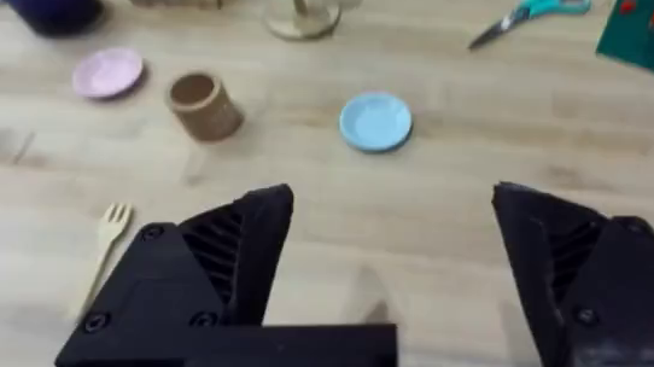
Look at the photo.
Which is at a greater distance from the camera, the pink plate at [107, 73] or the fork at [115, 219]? Probably the pink plate.
